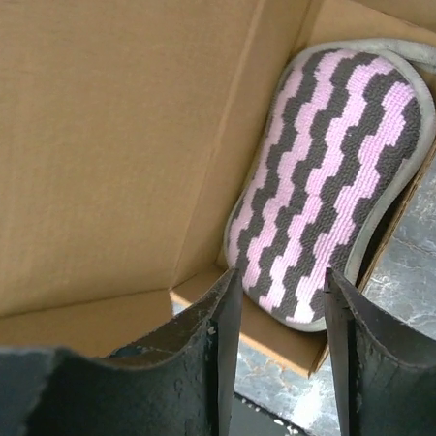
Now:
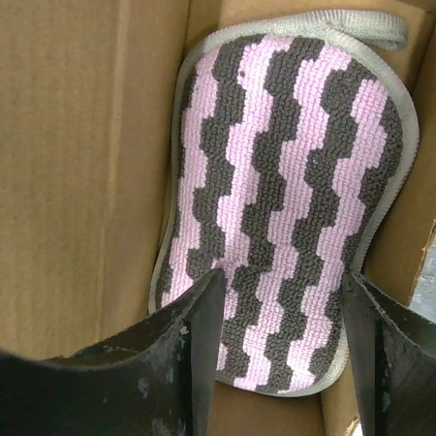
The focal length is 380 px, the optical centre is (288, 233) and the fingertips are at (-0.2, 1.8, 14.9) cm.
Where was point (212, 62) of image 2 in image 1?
[304, 62]
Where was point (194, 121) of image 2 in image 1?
[282, 99]
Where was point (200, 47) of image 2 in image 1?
[301, 54]
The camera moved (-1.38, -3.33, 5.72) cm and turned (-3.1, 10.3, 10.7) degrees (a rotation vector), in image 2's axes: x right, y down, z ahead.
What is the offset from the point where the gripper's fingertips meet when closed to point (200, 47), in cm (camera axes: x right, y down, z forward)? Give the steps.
Match in image 1: (301, 54)
Lens distortion: too large to triangulate
Depth ~ 13.4 cm
Right of the camera = (x - centre x) * depth / focal length = (200 - 288) * 13.4 / 380 = -3.1 cm
Down from the camera = (y - centre y) * depth / focal length = (47 - 233) * 13.4 / 380 = -6.6 cm
From the fingertips = (right, down, depth) - fingertips = (-3.1, -6.6, 13.4) - (-0.2, 1.8, 14.9) = (-2.9, -8.4, -1.5) cm
Between the fingers? no
